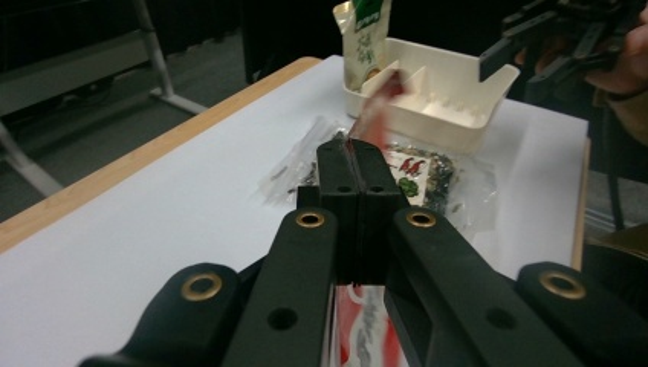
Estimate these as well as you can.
Q: Is the point at 350,87 more than 100cm from where the picture was taken? Answer in JSON.
A: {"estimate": false}
Q: Camera distance of the point at 303,139 in centimetres? Answer in JSON.
A: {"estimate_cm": 48.7}
Q: Relative to the camera, is the point at 37,266 farther off than the point at 500,162? Answer in JSON.
A: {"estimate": false}
Q: At what distance from the camera does the point at 220,116 appear in centimetres? Answer in JSON.
A: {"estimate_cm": 56.4}
Q: Of the point at 104,71 and the point at 387,233, which sits deeper in the scene? Answer in JSON.
A: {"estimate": "point at 104,71"}
Q: If you measured straight from the point at 220,116 to the point at 303,139 with a ruler, what would you get in centimetres? Answer in JSON.
A: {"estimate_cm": 17.1}
